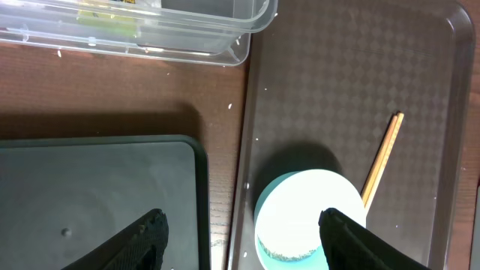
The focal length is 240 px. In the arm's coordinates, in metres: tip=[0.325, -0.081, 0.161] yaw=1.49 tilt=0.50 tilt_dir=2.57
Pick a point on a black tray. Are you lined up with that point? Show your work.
Black tray: at (358, 59)
Spot straight below the gripper: (201, 163)
Gap right in the image ≈ 0.188 m
Gap up in the image ≈ 0.123 m
Image right, in the arm's axes = (cos(yaw), sin(yaw)) = (cos(1.49), sin(1.49)) = (0.081, 0.997)
Image up, in the arm's axes = (-sin(yaw), cos(yaw)) = (-0.997, 0.081)
Move = gap right * image right + gap up * image up = 0.188 * (0.081, 0.997) + 0.123 * (-0.997, 0.081) = (-0.107, 0.197) m
New position = tip + move = (0.325, -0.081) + (-0.107, 0.197) = (0.218, 0.116) m
Distance to move = sqrt((-0.107)^2 + 0.197^2) = 0.224 m
Lined up (within 0.02 m)? 0.224 >= 0.02, so no
